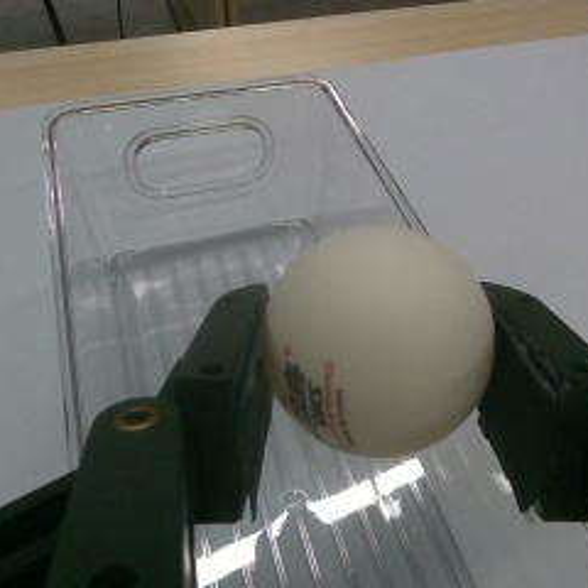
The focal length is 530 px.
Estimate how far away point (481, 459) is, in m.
0.191
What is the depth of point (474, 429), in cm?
19.7
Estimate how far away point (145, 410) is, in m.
0.068
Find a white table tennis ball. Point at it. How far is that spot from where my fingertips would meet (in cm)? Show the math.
Where the fingertips would meet: at (366, 329), depth ≈ 11.4 cm
White table tennis ball: at (380, 322), depth ≈ 6.6 cm
Ahead = object depth - fingertip depth = 6.6 - 11.4 = -4.8 cm
Right of the fingertips ≈ -0.2 cm
Down from the fingertips ≈ -0.4 cm
Straight-line distance = √(ahead² + right² + down²) = √((-4.8)² + (-0.2)² + (-0.4)²) = 4.8 cm
